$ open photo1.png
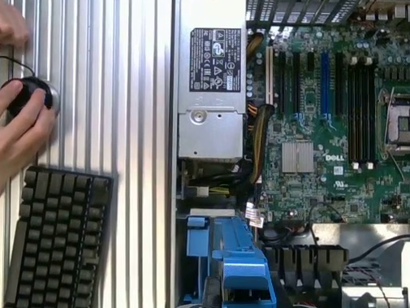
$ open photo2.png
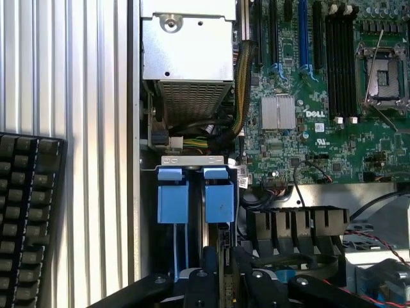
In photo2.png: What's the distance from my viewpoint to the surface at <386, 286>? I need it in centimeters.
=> About 20.5 centimetres.
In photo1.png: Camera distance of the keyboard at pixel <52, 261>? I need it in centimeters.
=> About 44.1 centimetres.
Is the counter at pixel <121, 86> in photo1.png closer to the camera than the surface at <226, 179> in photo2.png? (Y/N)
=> N.
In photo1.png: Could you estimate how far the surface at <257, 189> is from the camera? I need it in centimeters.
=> About 39.9 centimetres.
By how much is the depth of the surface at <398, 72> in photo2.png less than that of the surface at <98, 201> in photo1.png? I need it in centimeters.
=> 10.7 centimetres.
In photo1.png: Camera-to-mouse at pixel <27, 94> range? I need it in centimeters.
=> About 45.0 centimetres.
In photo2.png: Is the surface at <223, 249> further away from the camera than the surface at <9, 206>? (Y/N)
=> N.
